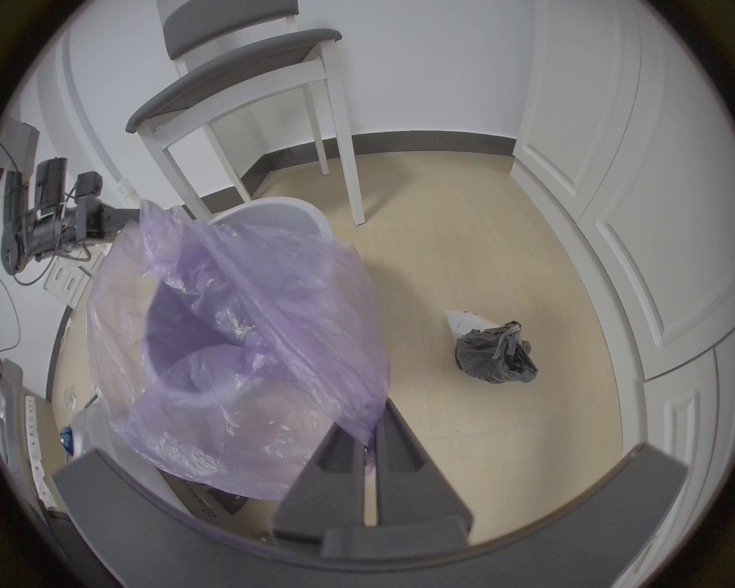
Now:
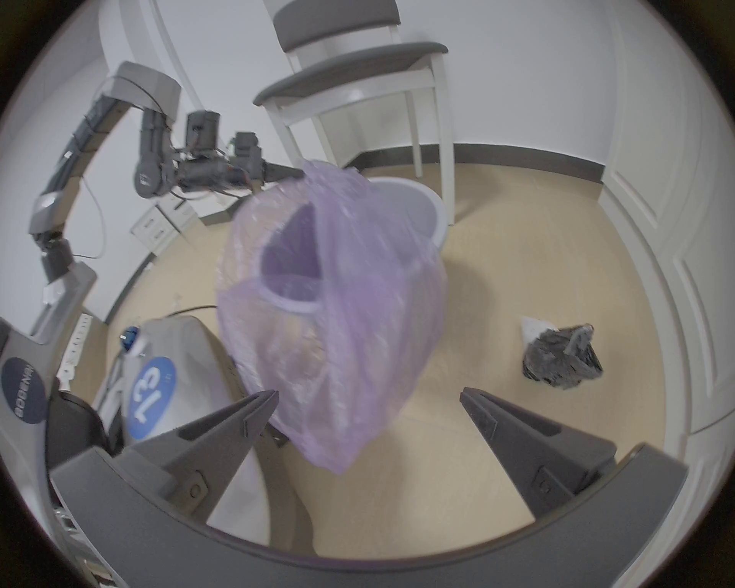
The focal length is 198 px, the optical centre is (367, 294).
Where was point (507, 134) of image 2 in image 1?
[413, 119]
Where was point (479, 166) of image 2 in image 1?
[387, 154]
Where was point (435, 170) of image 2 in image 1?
[339, 166]
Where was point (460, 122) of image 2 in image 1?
[364, 112]
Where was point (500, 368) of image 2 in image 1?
[434, 367]
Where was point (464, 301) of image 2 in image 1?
[385, 305]
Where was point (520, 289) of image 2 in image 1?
[440, 280]
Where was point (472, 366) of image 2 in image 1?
[406, 372]
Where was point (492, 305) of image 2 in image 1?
[415, 303]
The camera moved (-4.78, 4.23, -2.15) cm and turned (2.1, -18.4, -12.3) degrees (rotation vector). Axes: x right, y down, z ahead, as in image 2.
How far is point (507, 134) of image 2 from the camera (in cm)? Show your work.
Match in image 1: (413, 119)
Lens distortion: too large to triangulate
Estimated depth ≈ 56.7 cm
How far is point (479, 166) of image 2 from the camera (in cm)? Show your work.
Match in image 1: (387, 154)
Lens distortion: too large to triangulate
Estimated depth ≈ 70.8 cm
